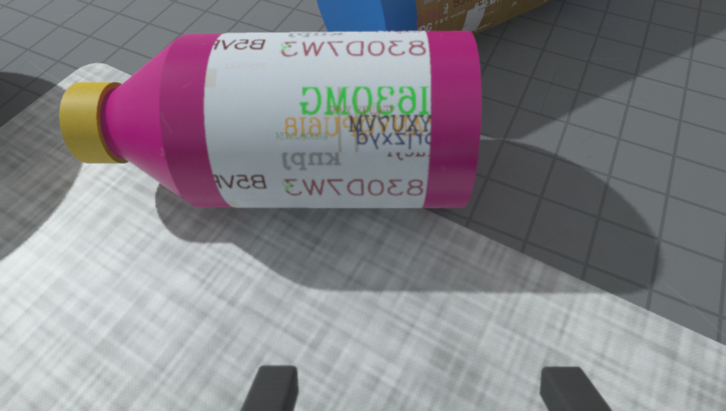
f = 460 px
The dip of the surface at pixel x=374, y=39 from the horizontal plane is 15°.
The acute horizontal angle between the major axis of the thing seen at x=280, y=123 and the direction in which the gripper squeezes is 1°.
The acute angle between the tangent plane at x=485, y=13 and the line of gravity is 8°.
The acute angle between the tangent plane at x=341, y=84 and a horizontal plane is 20°.
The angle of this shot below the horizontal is 57°.
